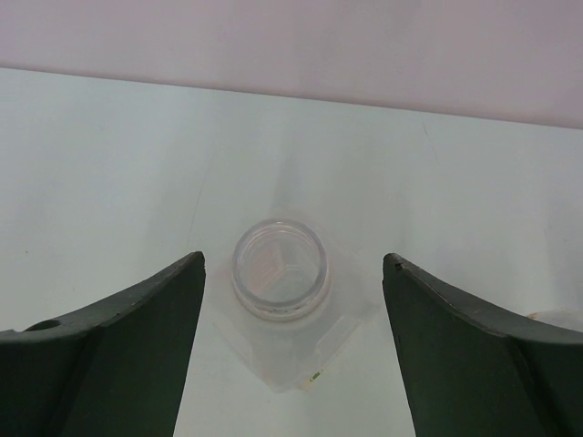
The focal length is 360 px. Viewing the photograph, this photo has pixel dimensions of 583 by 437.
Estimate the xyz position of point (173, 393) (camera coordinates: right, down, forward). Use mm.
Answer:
(-39, 55, 112)

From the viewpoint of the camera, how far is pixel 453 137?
1.341 ft

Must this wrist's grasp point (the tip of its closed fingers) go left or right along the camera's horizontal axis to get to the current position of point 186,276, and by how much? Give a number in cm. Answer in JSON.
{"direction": "left", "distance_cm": 3.7}

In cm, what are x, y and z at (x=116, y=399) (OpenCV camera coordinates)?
(-4.0, 3.9, 7.8)

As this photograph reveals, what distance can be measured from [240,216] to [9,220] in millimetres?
259

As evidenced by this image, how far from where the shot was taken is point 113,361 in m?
0.076

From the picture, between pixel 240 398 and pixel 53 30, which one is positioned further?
pixel 53 30

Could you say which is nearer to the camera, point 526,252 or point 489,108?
point 526,252

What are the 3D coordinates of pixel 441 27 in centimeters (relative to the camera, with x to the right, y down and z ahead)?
(13.6, -18.0, 32.9)

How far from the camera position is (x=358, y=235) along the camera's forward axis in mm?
369

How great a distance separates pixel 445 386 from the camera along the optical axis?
8.7cm

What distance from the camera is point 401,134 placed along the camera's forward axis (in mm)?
413

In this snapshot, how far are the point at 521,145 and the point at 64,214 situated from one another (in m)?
0.520

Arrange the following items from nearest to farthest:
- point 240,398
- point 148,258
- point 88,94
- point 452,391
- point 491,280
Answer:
point 452,391
point 240,398
point 491,280
point 148,258
point 88,94

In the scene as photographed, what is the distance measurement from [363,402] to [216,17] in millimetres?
395

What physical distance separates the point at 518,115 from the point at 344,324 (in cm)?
31.8

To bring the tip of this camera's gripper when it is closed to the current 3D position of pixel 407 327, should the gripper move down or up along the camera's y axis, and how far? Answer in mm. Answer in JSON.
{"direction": "down", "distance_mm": 18}

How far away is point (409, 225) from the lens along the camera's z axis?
1.216 feet

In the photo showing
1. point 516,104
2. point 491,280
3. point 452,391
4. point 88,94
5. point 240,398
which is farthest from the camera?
point 88,94

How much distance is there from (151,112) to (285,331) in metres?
0.311

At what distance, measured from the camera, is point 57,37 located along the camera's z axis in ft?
1.377

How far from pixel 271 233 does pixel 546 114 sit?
0.343 metres

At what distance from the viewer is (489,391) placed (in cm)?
6.7

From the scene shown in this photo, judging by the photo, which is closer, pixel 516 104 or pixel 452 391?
pixel 452 391

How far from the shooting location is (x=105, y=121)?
437 millimetres

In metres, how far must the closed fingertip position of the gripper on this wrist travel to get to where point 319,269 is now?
0.211

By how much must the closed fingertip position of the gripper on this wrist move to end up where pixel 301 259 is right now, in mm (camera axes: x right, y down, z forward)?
(8, 23, 212)
